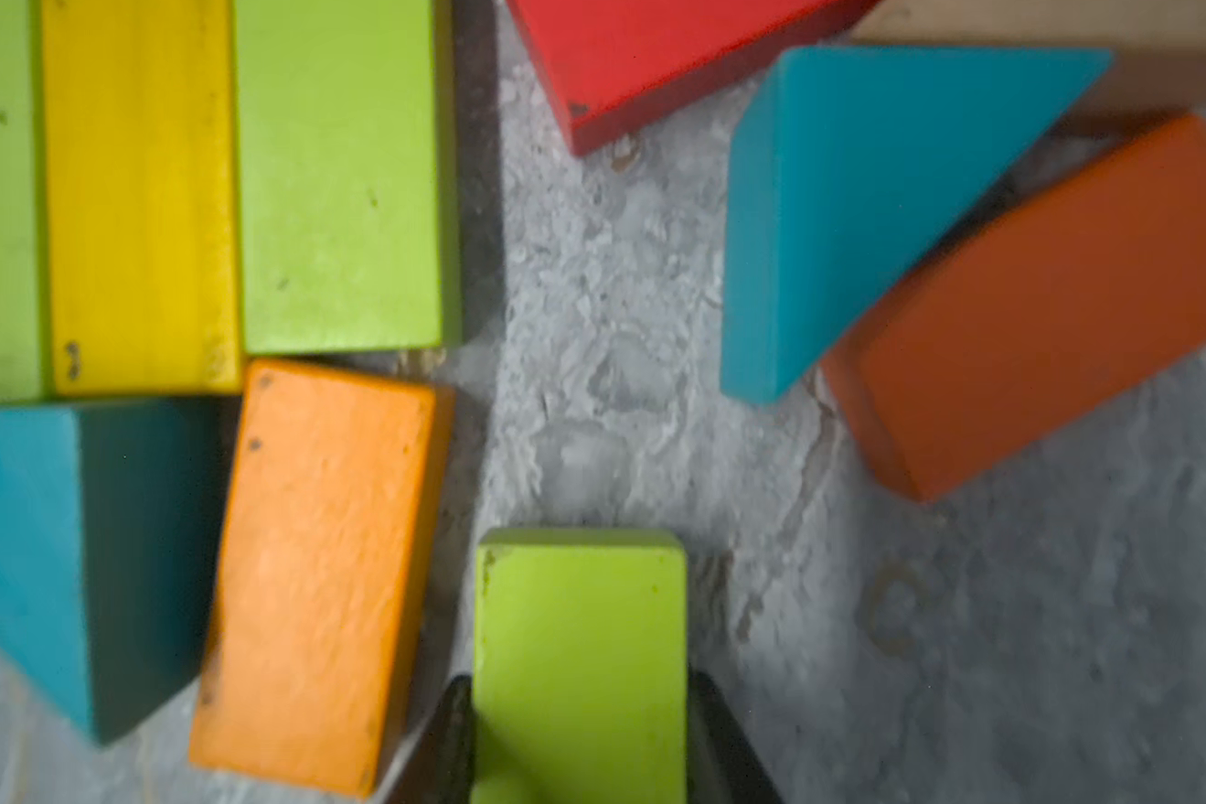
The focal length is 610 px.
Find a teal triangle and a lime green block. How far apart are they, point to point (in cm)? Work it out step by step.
Teal triangle: pixel (877, 139), depth: about 7.5 cm
Lime green block: pixel (578, 688), depth: about 8.3 cm
Offset across the image: about 7.6 cm
Depth offset = 8.3 - 7.5 = 0.8 cm
Total distance = sqrt(offset across the image^2 + depth offset^2) = sqrt(7.6^2 + 0.8^2) = 7.6 cm
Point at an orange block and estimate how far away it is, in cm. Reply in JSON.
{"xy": [315, 619], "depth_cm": 9.1}
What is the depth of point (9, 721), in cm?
10.3
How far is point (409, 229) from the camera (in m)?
0.089
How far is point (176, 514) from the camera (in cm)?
9.1
